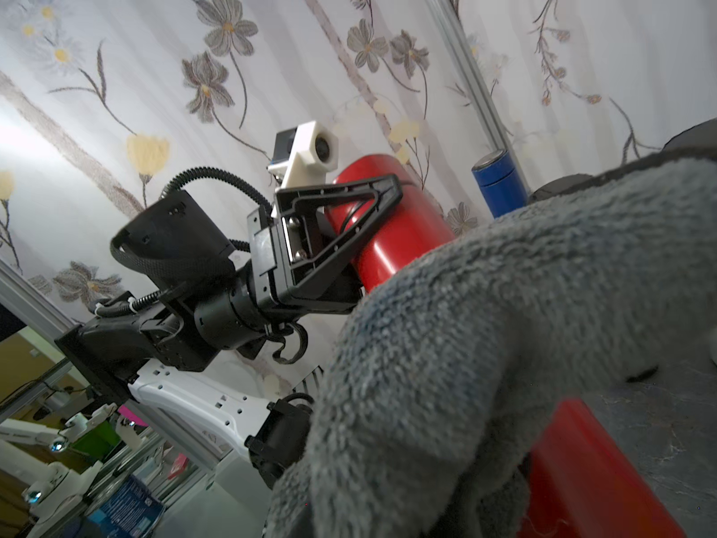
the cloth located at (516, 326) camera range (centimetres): 5.1
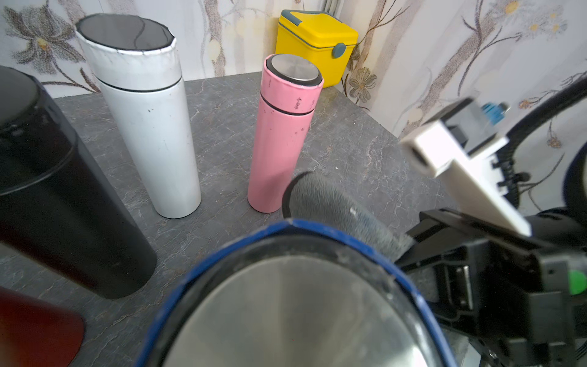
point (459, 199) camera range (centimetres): 15.5
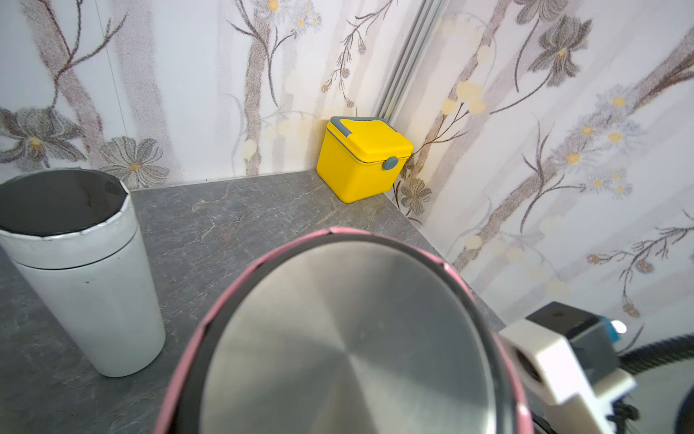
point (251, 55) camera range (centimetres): 44.7
